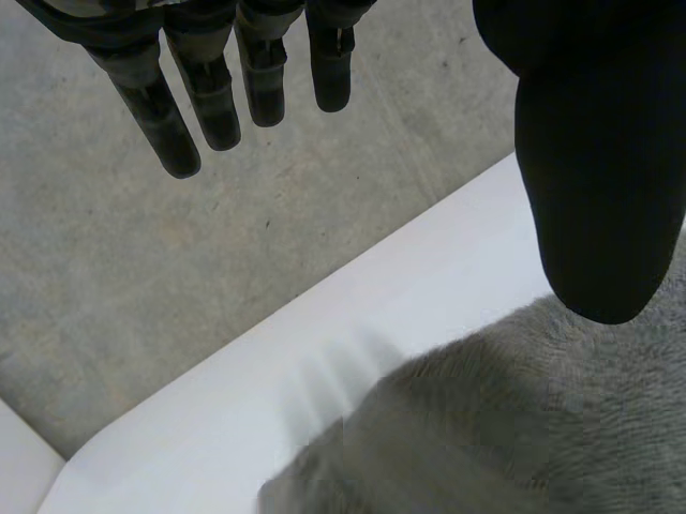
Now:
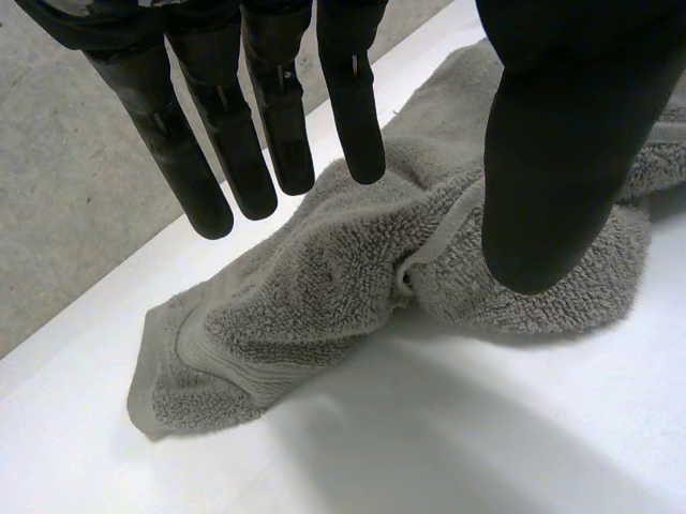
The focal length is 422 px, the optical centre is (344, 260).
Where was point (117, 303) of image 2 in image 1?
[291, 359]
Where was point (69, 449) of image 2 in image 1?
out of view
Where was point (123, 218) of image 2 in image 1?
[300, 250]
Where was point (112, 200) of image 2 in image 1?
[291, 227]
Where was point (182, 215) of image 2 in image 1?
[365, 253]
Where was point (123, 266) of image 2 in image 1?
[293, 306]
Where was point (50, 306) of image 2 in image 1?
[209, 342]
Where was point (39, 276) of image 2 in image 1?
[203, 306]
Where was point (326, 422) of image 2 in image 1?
out of view
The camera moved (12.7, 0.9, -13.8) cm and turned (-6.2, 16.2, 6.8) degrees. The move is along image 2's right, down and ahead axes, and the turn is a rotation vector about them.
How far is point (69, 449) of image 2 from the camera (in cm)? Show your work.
Match in image 1: out of view, so can't triangulate
Estimated depth ~ 31.2 cm
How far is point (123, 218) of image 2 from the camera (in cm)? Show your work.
Match in image 1: (300, 250)
Lens distortion: small
Corrected for the turn = (300, 250) rotated by (6.2, -16.2, -6.8) degrees = (168, 215)
Shift in x = 168 - 123 = 45 px
Pixels from centre = 168 - 344 = -176 px
Depth = (focal length * move right - pixels from centre * move ahead) / shift = (422 * 12.7 - (-176) * (-13.8)) / 45 = (5359.4 - 2428.8) / 45 = 2930.6 / 45 = 65.1 cm
